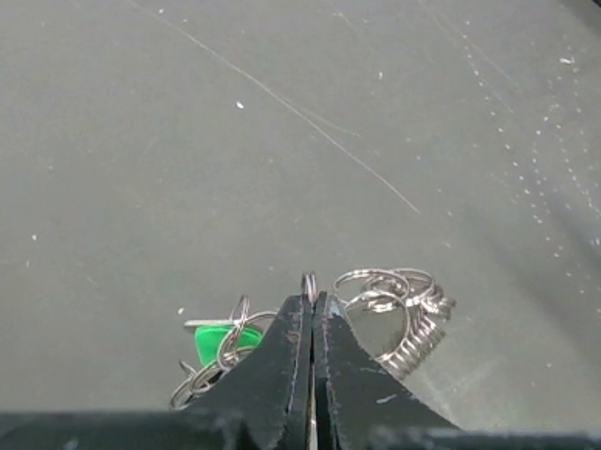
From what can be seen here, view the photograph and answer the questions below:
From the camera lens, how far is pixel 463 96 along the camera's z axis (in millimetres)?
471

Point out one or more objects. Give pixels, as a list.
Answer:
- green-headed key (216, 337)

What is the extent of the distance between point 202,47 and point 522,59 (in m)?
0.259

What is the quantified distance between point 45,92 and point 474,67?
0.328m

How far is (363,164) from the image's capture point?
17.16 inches

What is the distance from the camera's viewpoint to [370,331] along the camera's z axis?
0.384 meters

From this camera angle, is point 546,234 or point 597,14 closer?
point 546,234

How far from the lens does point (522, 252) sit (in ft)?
1.373

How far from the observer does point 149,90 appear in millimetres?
445

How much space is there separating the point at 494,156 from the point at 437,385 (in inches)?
7.05

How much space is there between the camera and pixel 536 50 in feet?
1.636

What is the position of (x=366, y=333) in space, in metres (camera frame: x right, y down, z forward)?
(0.042, 0.069, 0.383)

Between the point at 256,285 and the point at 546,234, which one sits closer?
the point at 256,285

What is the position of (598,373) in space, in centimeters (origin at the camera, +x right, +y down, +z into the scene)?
(19.4, 9.7, 38.7)

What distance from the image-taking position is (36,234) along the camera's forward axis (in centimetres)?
39.1

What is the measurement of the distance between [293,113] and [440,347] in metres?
0.197

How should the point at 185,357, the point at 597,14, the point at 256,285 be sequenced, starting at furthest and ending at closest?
the point at 597,14 > the point at 256,285 > the point at 185,357

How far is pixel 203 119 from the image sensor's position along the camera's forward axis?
439 mm
